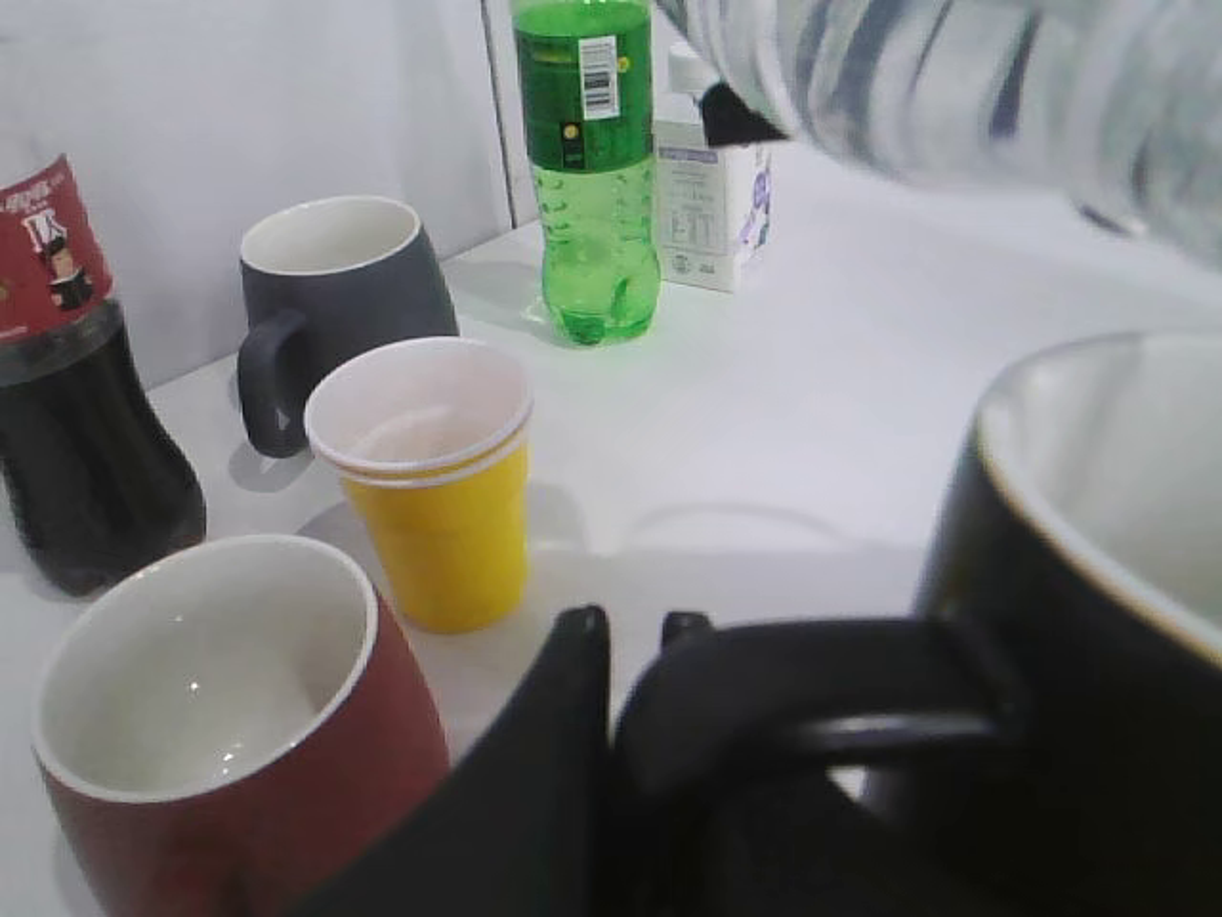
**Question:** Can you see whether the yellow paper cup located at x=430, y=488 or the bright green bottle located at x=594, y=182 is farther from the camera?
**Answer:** bright green bottle

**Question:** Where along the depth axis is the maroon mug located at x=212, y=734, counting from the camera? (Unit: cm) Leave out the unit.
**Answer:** 25.5

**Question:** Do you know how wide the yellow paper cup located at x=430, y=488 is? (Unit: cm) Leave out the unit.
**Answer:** 5.8

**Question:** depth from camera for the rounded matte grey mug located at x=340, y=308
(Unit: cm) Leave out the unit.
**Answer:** 38.2

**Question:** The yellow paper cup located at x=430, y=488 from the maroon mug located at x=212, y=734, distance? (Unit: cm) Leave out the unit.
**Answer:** 8.7

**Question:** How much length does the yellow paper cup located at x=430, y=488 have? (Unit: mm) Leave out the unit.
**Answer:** 99

